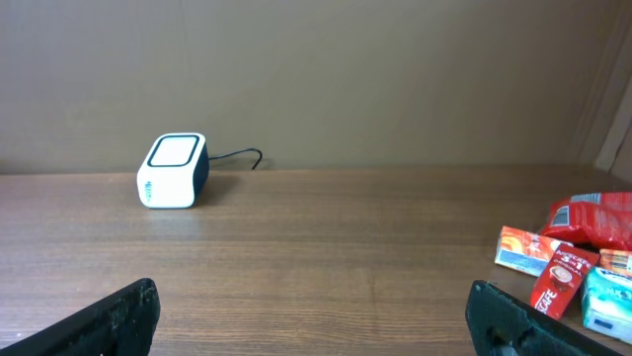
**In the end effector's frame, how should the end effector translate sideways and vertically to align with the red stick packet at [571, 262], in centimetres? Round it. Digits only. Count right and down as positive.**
27, 14

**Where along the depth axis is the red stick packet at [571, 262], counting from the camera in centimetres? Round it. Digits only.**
33

